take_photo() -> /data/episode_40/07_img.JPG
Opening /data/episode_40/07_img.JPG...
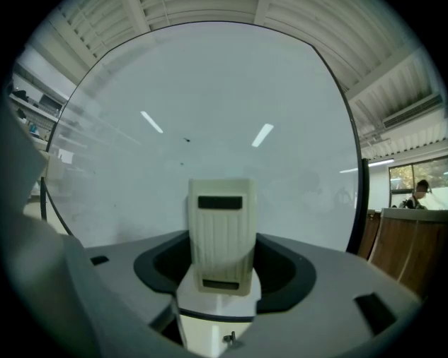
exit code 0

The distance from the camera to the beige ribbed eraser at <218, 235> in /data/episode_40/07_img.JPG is 3.1 inches.
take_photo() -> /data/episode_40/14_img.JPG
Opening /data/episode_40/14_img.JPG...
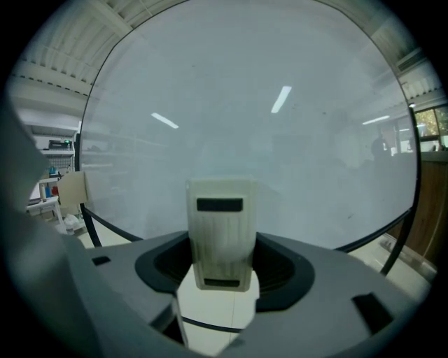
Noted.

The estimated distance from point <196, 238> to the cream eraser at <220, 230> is 0.8 inches.
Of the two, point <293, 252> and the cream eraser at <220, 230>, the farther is the cream eraser at <220, 230>.
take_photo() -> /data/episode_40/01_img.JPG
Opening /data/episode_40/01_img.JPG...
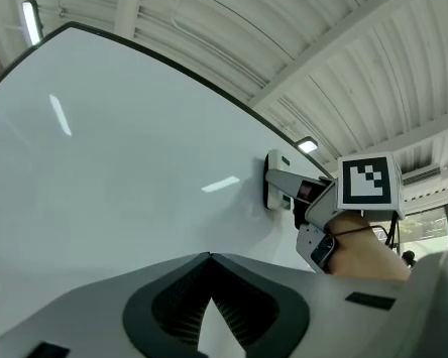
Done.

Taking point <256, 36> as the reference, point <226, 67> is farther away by 12.8 inches.
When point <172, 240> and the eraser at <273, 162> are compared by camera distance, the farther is the eraser at <273, 162>.
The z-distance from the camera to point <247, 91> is 60.4 inches.
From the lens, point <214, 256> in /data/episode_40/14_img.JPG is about 2.9 inches away.
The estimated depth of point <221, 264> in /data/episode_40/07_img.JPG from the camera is 2.9 inches.
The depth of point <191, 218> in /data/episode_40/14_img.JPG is 2.9 inches.
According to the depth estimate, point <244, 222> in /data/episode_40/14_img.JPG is 2.8 inches from the camera.
